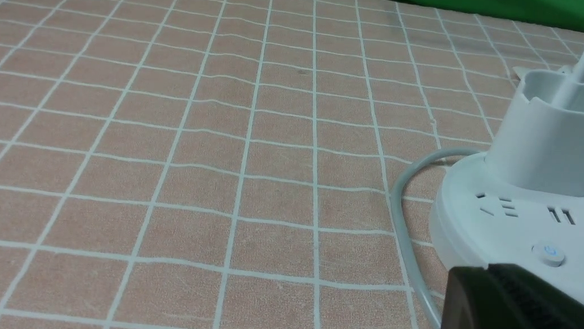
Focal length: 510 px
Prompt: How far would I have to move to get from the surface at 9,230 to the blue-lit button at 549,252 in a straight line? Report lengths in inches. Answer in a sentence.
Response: Taking depth into account, the surface at 9,230 and the blue-lit button at 549,252 are 11.3 in apart.

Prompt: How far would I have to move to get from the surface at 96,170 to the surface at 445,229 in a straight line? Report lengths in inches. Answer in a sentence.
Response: Taking depth into account, the surface at 96,170 and the surface at 445,229 are 8.6 in apart.

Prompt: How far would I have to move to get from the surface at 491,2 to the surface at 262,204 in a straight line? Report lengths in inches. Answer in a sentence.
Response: Taking depth into account, the surface at 491,2 and the surface at 262,204 are 19.7 in apart.

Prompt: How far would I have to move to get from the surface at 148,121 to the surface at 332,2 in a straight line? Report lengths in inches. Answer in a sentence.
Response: Taking depth into account, the surface at 148,121 and the surface at 332,2 are 13.3 in apart.

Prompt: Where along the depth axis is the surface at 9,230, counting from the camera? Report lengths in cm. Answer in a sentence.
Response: Looking through the camera, the surface at 9,230 is about 27.8 cm away.

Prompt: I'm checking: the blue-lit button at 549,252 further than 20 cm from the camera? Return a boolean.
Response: True

